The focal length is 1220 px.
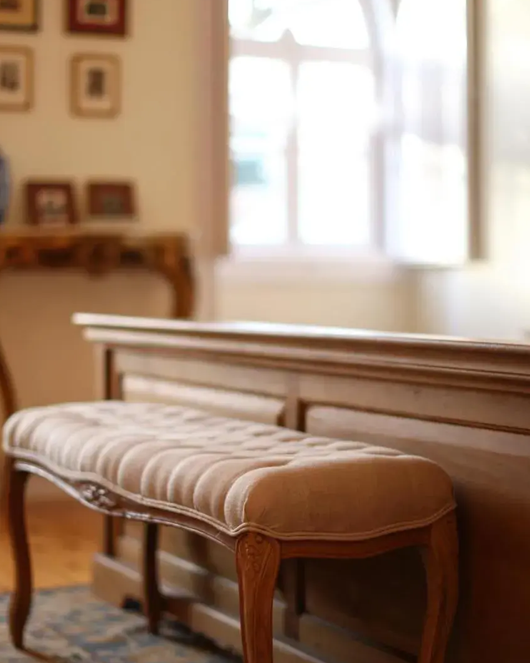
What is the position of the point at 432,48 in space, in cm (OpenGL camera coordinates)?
(82, 139, -604)

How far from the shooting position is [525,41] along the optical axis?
5.69 metres

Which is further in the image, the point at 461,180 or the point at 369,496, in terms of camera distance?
the point at 461,180

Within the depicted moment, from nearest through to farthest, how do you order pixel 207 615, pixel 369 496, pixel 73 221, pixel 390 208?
pixel 369 496 < pixel 207 615 < pixel 73 221 < pixel 390 208

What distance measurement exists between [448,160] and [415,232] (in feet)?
1.34

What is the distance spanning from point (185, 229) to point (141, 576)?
109 inches

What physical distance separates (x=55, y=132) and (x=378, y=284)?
1.88m

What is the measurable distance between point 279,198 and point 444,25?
1.17 meters

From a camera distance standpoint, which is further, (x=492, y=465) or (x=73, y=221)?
(x=73, y=221)

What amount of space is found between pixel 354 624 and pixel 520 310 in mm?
3621

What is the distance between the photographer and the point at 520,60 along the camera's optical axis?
5726mm

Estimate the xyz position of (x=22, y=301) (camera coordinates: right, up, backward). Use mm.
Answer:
(-1079, 135, -5409)

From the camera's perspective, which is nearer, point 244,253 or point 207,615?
point 207,615

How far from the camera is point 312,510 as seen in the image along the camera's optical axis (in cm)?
189

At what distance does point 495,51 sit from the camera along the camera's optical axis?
5.87m

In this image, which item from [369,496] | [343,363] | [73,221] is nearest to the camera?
[369,496]

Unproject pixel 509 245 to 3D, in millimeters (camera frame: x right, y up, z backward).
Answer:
(1168, 411, -5837)

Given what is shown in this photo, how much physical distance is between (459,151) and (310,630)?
384 cm

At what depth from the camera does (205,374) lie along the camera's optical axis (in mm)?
3030

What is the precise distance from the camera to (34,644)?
9.85 feet

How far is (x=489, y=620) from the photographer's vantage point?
2.03 meters

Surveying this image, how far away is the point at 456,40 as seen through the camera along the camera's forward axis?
5941mm

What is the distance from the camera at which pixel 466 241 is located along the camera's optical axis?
5.94 m
